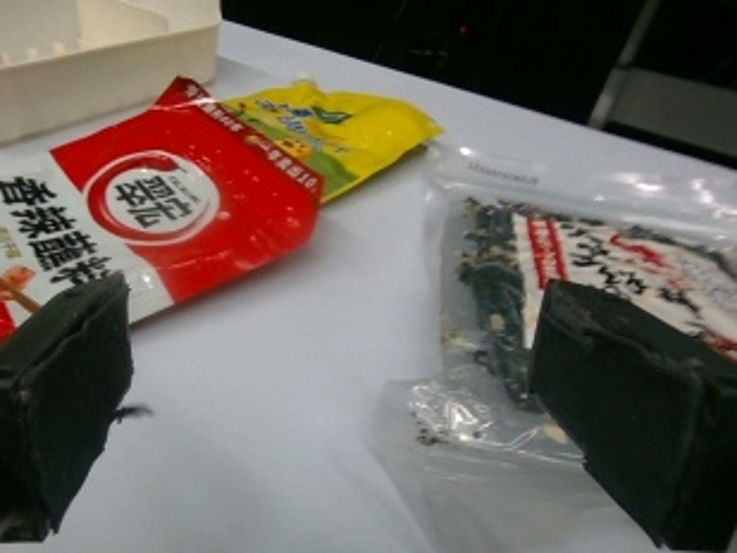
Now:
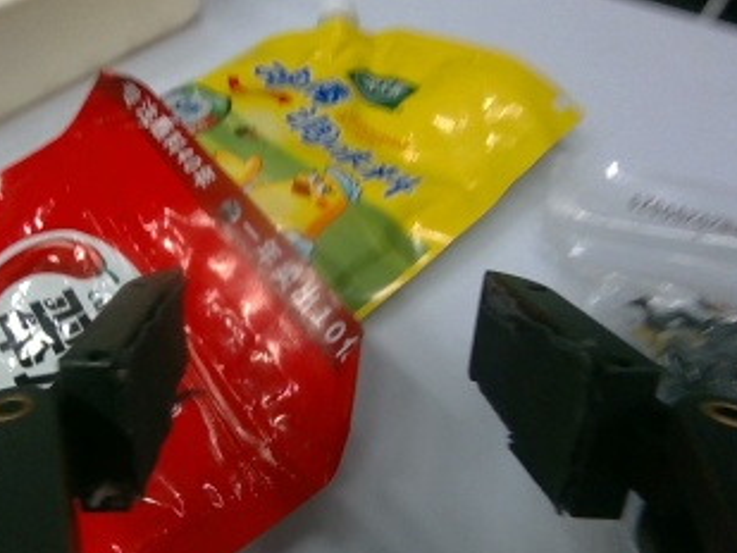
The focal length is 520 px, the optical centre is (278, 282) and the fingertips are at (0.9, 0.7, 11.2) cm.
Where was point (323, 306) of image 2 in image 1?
[304, 173]
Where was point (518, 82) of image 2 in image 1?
[410, 113]
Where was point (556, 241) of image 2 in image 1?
[433, 185]
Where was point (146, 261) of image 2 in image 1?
[202, 163]
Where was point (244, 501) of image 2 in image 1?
[258, 247]
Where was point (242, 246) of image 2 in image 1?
[258, 154]
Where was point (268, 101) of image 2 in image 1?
[265, 111]
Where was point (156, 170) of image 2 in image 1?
[206, 125]
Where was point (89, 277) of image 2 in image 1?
[168, 170]
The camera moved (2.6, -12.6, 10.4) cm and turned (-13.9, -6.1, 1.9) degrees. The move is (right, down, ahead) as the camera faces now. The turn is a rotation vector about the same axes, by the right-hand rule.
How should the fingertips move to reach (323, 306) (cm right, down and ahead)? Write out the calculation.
In image 1: (304, 173)
Lens distortion: small
With the camera's turn undone = (304, 173) rotated by (13.9, 6.1, -1.9) degrees = (359, 27)
Parallax in y = 27 - 306 = -279 px
Pixels from centre = 27 - 282 = -255 px
Depth = (focal length · move down - pixels from centre · move ahead) / parallax = (520 · (-12.6) - (-255) · 10.4) / (-279) = (-6552 - (-2652)) / (-279) = -3900 / (-279) = 14.0 cm
Right of the camera = (x - centre x) · depth / focal length = (323 - 278) · 14.0 / 520 = 1.2 cm
Down from the camera = (y - centre y) · depth / focal length = (306 - 282) · 14.0 / 520 = 0.6 cm
Offset = (right, down, depth) - fingertips = (1.2, 0.6, 14.0) - (0.9, 0.7, 11.2) = (0.3, -0.1, 2.8) cm
Between the fingers? no
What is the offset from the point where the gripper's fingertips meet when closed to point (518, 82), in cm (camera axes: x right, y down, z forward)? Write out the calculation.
In image 1: (410, 113)
Lens distortion: small
With the camera's turn undone = (410, 113) rotated by (13.9, 6.1, -1.9) degrees = (483, -58)
Parallax in y = -58 - 82 = -140 px
Pixels from centre = -58 - 282 = -340 px
Depth = (focal length · move down - pixels from centre · move ahead) / parallax = (520 · (-12.6) - (-340) · 10.4) / (-140) = (-6552 - (-3536)) / (-140) = -3016 / (-140) = 21.5 cm
Right of the camera ≈ 10.0 cm
Down from the camera ≈ -8.4 cm
Offset = (right, down, depth) - fingertips = (10.0, -8.4, 21.5) - (0.9, 0.7, 11.2) = (9.1, -9.1, 10.3) cm
Between the fingers? no
